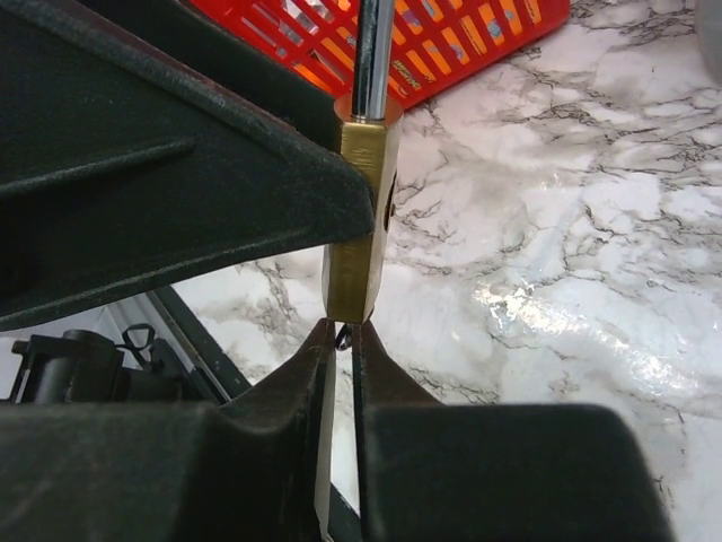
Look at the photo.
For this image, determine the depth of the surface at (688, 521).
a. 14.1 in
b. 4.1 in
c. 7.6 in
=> c
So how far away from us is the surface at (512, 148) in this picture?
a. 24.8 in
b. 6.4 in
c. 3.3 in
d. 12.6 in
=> d
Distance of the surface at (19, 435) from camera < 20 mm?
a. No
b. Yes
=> a
